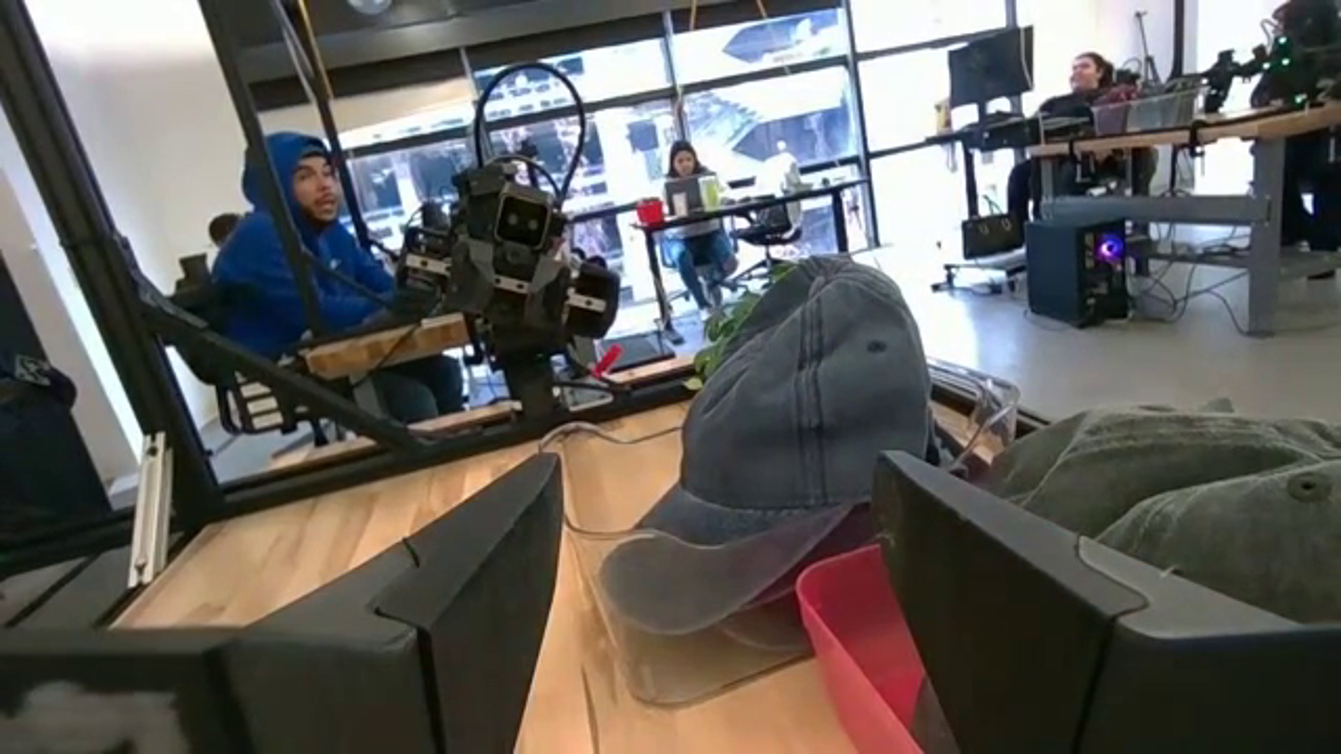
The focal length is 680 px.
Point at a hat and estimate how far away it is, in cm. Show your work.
Pixel: (811, 401)
Edges: (648, 628), (902, 298)
Size in pixels = √((902 - 648)² + (628 - 298)²) = 416 px
True size ≈ 22.8 cm
Distance = focal length · true size / size in pixels = 680 · 22.8 / 416 = 37.3 cm
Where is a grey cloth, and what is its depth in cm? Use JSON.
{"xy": [1199, 489], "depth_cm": 22.7}
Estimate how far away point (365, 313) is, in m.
1.945
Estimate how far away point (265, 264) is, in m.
1.880
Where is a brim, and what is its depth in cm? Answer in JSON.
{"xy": [705, 556], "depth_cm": 34.6}
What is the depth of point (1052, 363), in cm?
301.2
